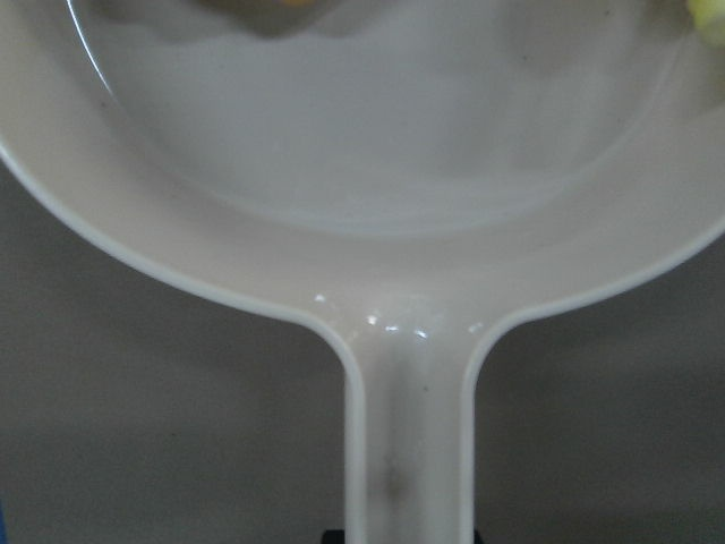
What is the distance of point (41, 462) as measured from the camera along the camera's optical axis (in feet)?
0.61

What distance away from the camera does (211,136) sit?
166mm

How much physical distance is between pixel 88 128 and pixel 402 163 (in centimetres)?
9.4

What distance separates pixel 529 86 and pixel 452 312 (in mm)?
83

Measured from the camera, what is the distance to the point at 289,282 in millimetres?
152

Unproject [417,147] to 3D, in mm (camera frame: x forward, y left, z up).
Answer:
(170, -18, 41)

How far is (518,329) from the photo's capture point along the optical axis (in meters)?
0.19

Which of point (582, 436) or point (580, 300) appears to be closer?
point (580, 300)

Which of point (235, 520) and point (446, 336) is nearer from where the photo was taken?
point (446, 336)

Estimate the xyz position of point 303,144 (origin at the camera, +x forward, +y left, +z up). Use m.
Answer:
(0.169, 0.019, 0.042)

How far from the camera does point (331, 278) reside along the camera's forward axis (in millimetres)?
158

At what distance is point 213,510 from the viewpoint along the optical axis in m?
0.19

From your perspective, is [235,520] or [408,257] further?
[235,520]

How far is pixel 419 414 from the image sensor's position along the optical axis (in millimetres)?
151

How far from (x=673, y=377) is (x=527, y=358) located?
5.8 cm

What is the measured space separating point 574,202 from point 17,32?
0.17 m

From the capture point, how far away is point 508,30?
17.4 cm

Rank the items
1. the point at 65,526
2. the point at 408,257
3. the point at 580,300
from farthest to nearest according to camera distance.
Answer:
the point at 65,526, the point at 408,257, the point at 580,300

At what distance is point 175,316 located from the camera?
0.18 m

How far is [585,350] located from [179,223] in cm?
14.7

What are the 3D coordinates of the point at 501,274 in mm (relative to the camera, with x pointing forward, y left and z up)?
(159, -42, 0)

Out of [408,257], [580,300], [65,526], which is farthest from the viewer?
[65,526]

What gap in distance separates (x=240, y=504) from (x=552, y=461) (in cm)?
11.7
